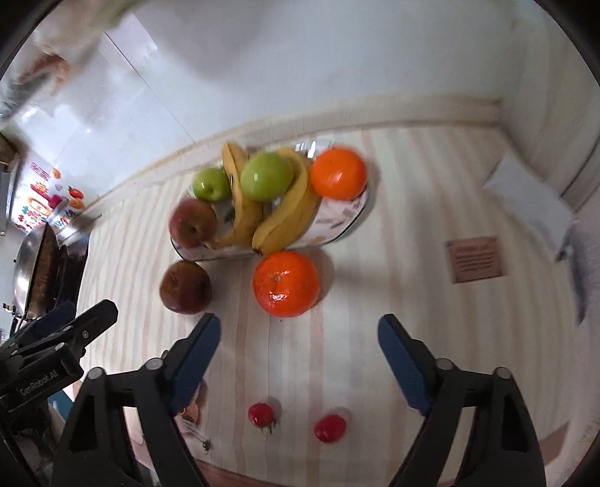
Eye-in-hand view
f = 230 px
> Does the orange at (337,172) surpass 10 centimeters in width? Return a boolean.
false
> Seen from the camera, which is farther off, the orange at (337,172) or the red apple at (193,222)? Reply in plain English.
Of the orange at (337,172) and the red apple at (193,222), the one sitting further away is the red apple.
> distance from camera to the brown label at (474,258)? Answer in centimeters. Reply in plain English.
Along the camera's viewing axis, the brown label at (474,258) is 20 centimeters out.
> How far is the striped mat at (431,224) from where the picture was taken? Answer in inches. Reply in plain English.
Measured from the camera, the striped mat at (431,224) is 9 inches away.
